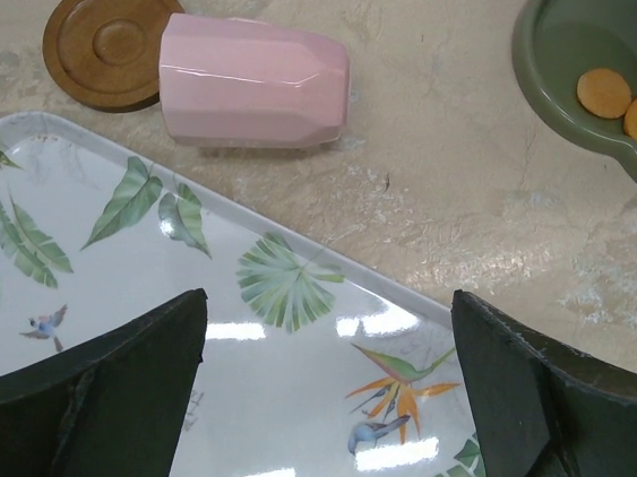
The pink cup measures 8 centimeters across.
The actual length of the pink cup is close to 11 centimeters.
